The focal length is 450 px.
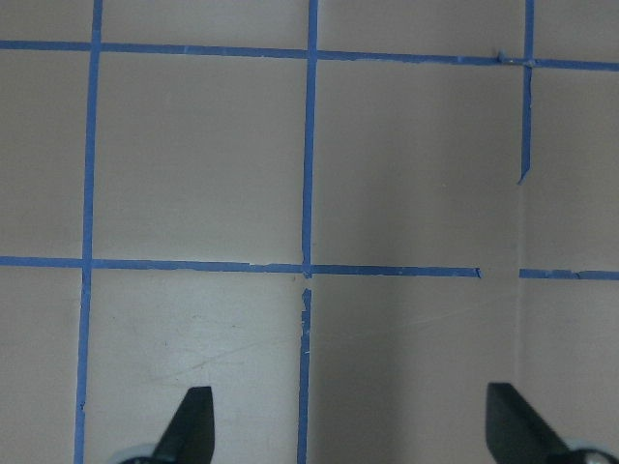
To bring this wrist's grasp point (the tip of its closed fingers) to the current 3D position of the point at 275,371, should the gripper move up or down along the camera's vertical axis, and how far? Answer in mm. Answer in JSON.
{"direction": "down", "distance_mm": 93}

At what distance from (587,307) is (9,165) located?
2.157 ft

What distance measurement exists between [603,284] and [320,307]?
0.317 meters

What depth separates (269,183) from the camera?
19.50 inches

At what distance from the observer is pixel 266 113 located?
1.631 feet

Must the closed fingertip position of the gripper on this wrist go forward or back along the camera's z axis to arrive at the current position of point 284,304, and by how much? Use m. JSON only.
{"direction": "forward", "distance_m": 0.332}

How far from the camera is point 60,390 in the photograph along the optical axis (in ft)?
1.591

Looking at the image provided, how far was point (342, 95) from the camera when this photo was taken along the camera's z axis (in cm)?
50.0

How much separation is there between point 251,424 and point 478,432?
0.815 feet

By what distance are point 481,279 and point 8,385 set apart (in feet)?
1.735

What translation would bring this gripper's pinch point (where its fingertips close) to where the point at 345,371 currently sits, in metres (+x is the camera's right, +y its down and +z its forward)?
(0.025, 0.094, 0.332)

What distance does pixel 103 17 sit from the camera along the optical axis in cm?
49.5

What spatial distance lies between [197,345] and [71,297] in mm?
147

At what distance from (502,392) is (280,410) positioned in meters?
0.394

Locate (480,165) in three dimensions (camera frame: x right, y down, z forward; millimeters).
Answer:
(188, -76, 501)

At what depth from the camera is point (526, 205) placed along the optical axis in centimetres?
50.1

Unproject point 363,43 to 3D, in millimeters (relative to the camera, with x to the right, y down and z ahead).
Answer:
(57, -212, 502)

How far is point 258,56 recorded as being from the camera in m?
0.498

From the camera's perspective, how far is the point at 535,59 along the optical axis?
506mm

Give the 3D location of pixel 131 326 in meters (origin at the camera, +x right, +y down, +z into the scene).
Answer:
(-0.197, 0.101, 0.488)

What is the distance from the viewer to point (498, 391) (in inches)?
5.36

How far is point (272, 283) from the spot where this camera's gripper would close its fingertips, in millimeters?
337
